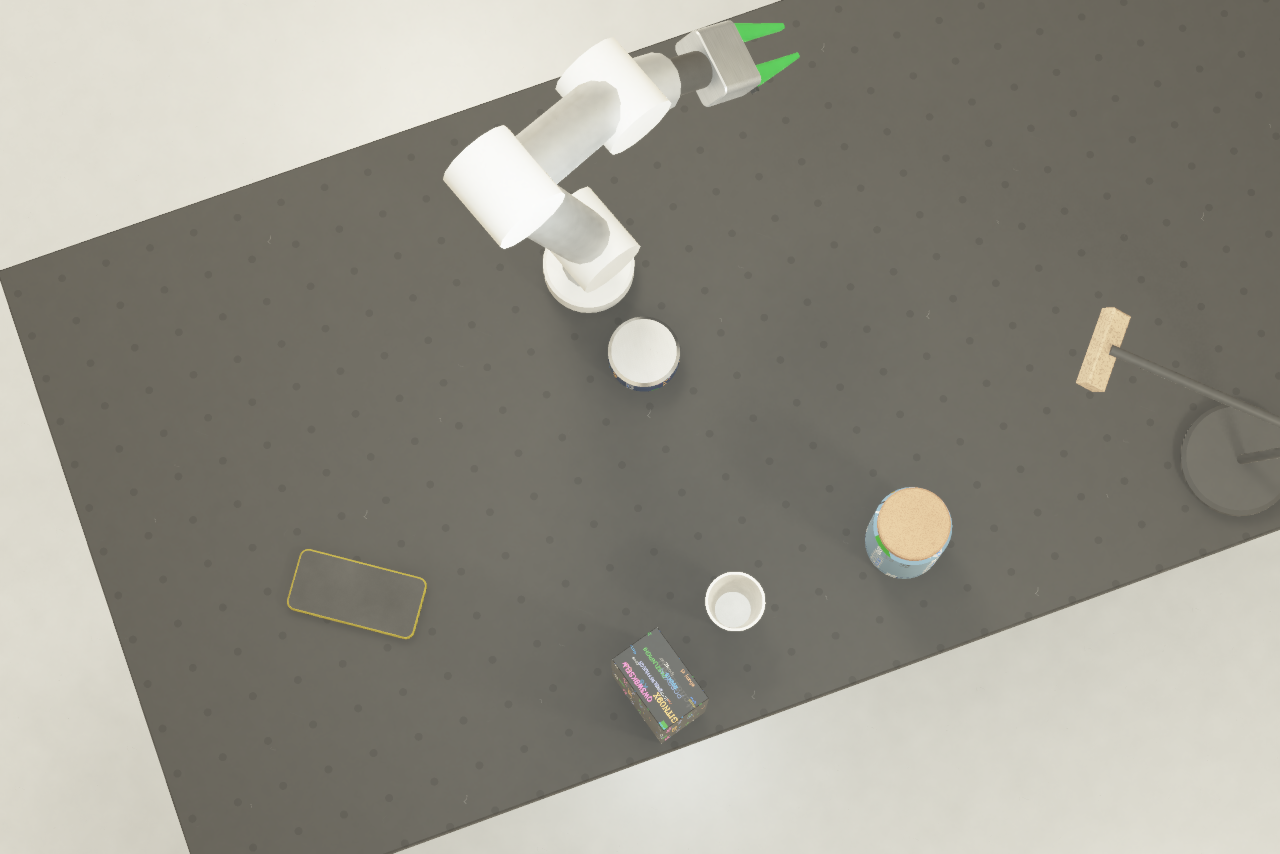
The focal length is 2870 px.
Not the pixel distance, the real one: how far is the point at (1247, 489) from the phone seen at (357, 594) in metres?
1.05 m

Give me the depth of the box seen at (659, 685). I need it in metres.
3.16 m

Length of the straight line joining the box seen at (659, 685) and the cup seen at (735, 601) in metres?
0.22 m

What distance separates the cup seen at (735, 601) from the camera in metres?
3.34 m

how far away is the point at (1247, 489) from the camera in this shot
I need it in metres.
3.36 m

